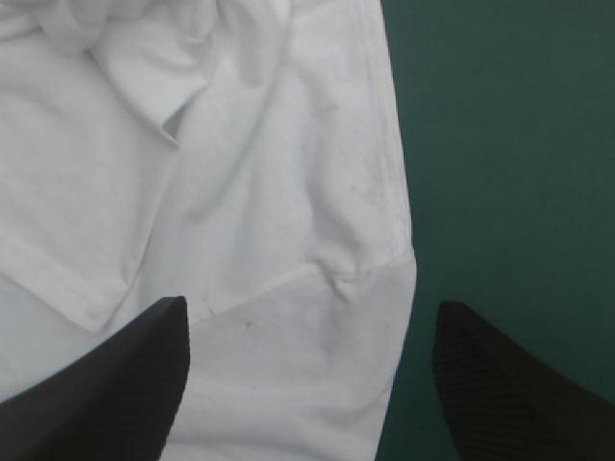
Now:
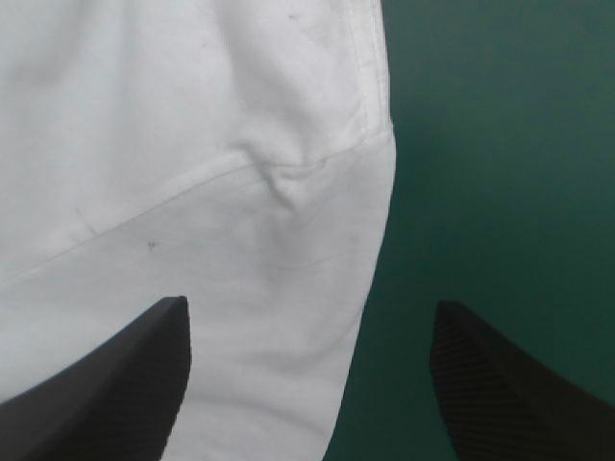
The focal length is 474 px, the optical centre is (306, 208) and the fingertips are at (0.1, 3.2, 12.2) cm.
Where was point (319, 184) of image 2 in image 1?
[365, 286]
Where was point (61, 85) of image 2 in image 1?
[209, 222]
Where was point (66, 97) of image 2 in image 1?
[211, 229]
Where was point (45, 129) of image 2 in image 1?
[195, 248]
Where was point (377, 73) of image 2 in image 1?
[403, 221]
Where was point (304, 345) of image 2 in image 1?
[350, 403]
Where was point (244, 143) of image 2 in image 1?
[317, 259]
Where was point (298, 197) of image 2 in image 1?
[351, 294]
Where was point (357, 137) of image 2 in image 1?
[391, 258]
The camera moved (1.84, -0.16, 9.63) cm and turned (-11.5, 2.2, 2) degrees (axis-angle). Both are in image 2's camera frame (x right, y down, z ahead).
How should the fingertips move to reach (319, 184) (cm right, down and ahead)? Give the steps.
In image 1: (365, 286)
Lens distortion: small
With the camera's turn undone = (365, 286) rotated by (11.5, -2.2, -2) degrees = (347, 188)
Parallax in x = 347 - 319 = 28 px
Pixels from centre = 347 - 306 = 41 px
Depth = (focal length × move right - pixels from centre × move ahead) / parallax = (474 × 1.84 - 41 × 9.63) / 28 = (872.16 - 394.83) / 28 = 477.33 / 28 = 17.0 cm
Right of the camera = (x - centre x) × depth / focal length = (319 - 306) × 17.0 / 474 = 0.5 cm
Down from the camera = (y - centre y) × depth / focal length = (184 - 208) × 17.0 / 474 = -0.9 cm
Offset = (right, down, depth) - fingertips = (0.5, -0.9, 17.0) - (0.1, 3.2, 12.2) = (0.4, -4.1, 4.8) cm
Between the fingers? no
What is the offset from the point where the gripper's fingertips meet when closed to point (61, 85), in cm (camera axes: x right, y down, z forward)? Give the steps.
In image 1: (209, 222)
Lens distortion: small
With the camera's turn undone = (209, 222) rotated by (11.5, -2.2, -2) degrees = (187, 130)
Parallax in x = 187 - 61 = 126 px
Pixels from centre = 187 - 306 = -119 px
Depth = (focal length × move right - pixels from centre × move ahead) / parallax = (474 × 1.84 - (-119) × 9.63) / 126 = (872.16 - (-1145.97)) / 126 = 2018.13 / 126 = 16.0 cm
Right of the camera = (x - centre x) × depth / focal length = (61 - 306) × 16.0 / 474 = -8.3 cm
Down from the camera = (y - centre y) × depth / focal length = (85 - 208) × 16.0 / 474 = -4.2 cm
Offset = (right, down, depth) - fingertips = (-8.3, -4.2, 16.0) - (0.1, 3.2, 12.2) = (-8.4, -7.4, 3.8) cm
Between the fingers? no
